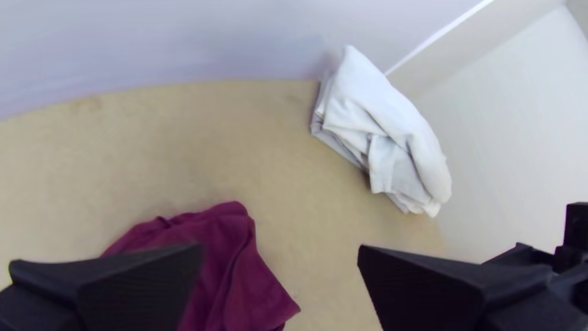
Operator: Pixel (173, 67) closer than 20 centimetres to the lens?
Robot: no
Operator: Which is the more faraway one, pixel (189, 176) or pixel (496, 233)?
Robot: Comparing how far pixel (189, 176) and pixel (496, 233) are from the camera, the farther is pixel (496, 233).
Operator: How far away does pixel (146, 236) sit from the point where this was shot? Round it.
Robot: Along the camera's viewing axis, pixel (146, 236) is 20 centimetres out.
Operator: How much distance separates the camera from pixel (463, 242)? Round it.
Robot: The camera sees pixel (463, 242) at a depth of 141 centimetres.
